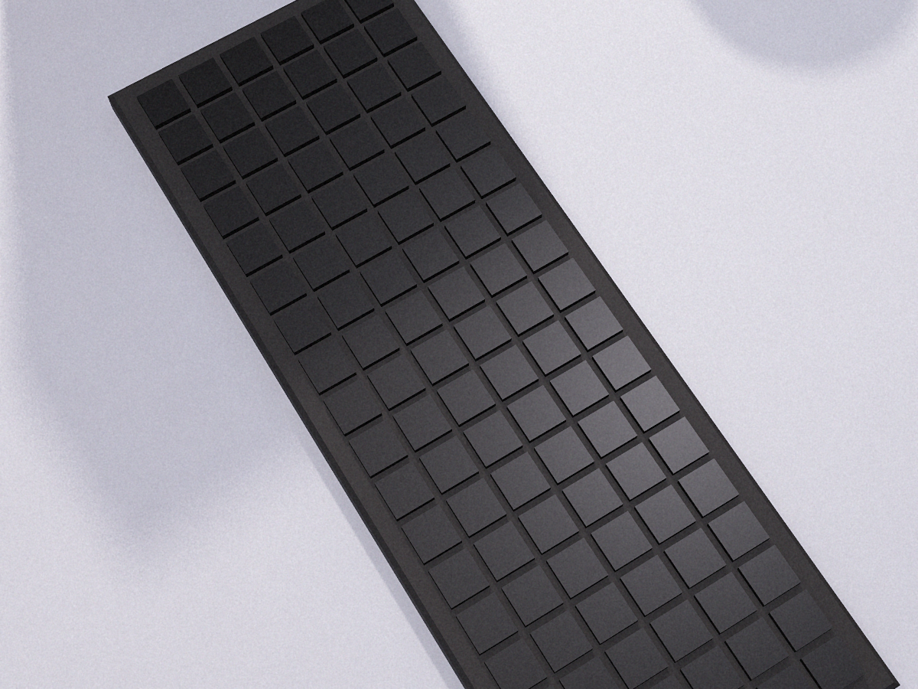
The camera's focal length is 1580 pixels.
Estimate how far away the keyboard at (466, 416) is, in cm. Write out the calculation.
Real span ~ 13.1 cm
Edge pixels: (350, 499), (628, 302)
Span in pixels = sqrt((628 - 350)**2 + (499 - 302)**2) = 341 px
Distance = focal length * real span / span in pixels = 1580 * 13.1 / 341 = 60.7 cm
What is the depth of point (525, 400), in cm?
58.6
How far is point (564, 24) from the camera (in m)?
0.667
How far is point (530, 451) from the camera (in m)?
0.582
